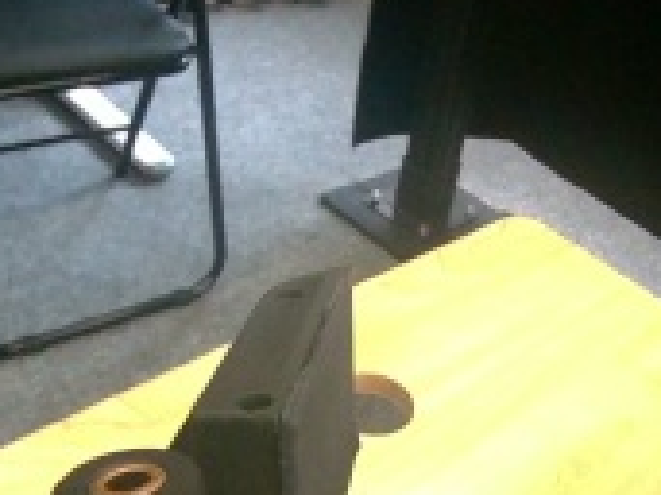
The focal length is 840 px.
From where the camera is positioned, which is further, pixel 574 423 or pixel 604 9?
pixel 604 9

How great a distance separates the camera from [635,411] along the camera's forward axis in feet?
1.63

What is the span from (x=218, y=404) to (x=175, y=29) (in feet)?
4.14

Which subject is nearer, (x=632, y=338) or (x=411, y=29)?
(x=632, y=338)

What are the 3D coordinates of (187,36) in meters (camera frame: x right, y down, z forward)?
(-0.198, -0.298, 1.267)

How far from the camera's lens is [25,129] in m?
1.77

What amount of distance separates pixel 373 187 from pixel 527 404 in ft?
4.21

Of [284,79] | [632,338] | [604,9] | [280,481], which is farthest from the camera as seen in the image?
[284,79]

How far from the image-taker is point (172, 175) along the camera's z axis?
1.73 m

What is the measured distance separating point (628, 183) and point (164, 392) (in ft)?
3.99

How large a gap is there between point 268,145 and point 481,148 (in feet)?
1.64

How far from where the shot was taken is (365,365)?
0.51 meters

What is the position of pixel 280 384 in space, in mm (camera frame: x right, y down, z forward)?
(-5, 13, 81)

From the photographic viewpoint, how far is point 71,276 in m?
1.46

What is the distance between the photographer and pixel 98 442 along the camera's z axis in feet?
1.44

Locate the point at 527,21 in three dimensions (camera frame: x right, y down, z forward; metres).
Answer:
(0.361, -0.410, 1.525)

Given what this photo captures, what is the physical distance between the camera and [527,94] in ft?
5.32

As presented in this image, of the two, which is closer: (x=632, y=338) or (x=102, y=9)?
(x=632, y=338)

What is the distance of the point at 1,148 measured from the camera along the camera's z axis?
1486 mm

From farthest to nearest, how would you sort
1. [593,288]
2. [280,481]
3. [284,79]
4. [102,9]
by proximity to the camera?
[284,79] → [102,9] → [593,288] → [280,481]

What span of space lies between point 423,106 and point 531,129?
0.779 ft

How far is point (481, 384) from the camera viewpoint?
1.659ft

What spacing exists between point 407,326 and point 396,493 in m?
0.14
